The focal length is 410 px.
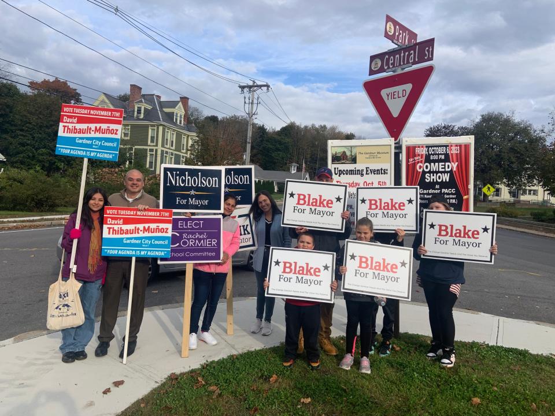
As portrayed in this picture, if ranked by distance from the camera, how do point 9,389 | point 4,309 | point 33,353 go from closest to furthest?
1. point 9,389
2. point 33,353
3. point 4,309

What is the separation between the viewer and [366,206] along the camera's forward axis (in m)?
4.84

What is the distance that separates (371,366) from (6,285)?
674cm

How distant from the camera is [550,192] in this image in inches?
1141

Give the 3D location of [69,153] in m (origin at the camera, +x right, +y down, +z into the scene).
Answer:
(-2.27, -0.59, 4.48)

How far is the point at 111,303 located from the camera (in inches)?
176

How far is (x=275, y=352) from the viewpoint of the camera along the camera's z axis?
4.73 meters

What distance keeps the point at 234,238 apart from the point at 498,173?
2291 inches

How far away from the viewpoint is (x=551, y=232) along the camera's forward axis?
27641 millimetres

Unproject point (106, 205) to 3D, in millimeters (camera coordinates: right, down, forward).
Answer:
(-1880, -22, 4527)

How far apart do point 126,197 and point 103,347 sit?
1675mm

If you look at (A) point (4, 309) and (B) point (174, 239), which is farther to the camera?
(A) point (4, 309)

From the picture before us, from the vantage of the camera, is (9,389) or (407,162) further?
(407,162)

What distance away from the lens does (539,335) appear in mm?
5672

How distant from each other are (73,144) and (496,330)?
607cm

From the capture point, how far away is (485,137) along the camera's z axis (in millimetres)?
57250

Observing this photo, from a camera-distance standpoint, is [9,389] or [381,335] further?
[381,335]

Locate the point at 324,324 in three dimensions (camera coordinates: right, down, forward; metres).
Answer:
(0.55, 1.37, 4.83)

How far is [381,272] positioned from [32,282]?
676 centimetres

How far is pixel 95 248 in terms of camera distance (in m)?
4.38

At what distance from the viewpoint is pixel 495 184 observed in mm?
57875

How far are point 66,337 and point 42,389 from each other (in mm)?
696

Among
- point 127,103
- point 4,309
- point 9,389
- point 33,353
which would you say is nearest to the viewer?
point 9,389
